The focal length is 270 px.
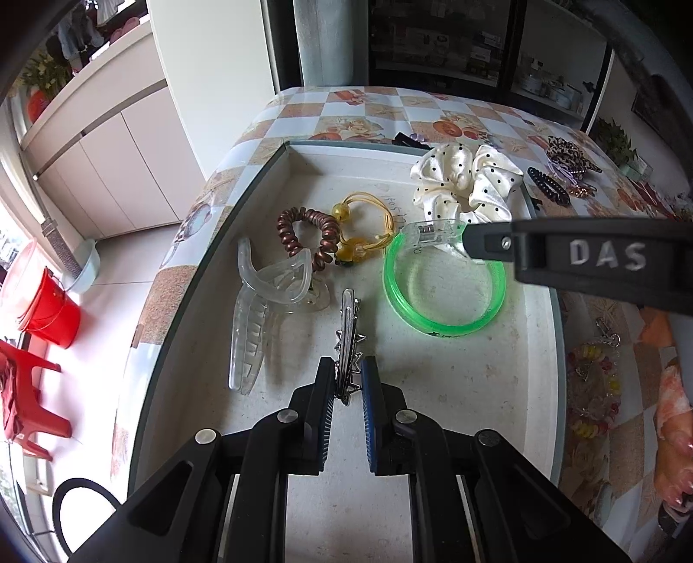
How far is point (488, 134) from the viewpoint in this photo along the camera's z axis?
0.30 metres

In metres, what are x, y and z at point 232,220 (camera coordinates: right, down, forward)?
(-0.078, -0.051, 0.161)

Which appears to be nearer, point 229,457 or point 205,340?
point 229,457

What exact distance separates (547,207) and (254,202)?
28.6cm

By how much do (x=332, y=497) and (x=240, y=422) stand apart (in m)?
0.06

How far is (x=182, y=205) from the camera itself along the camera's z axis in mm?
853

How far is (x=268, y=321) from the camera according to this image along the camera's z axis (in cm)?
15.2

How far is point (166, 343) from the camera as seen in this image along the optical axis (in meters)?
0.12

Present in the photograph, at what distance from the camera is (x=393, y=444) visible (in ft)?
0.22

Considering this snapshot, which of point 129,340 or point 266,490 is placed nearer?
point 266,490

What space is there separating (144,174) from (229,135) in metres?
0.49

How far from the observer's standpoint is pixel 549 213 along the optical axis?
0.700 feet

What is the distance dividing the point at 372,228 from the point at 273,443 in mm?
156

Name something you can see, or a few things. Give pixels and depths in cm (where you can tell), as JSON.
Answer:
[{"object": "red bucket", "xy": [52, 308]}, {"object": "dotted cream scrunchie", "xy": [468, 178], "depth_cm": 16.6}, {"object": "silver spiked clip", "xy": [347, 338], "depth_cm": 13.7}, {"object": "beaded bracelet", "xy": [594, 390]}, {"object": "pale tray", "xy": [299, 156], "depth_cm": 21.2}, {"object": "brown coil tie", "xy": [312, 234]}]

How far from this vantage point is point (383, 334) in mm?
148

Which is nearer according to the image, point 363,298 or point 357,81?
point 363,298

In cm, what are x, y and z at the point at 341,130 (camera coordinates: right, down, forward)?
(-1.0, -20.4, 28.3)

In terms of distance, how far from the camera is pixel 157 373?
11.0cm
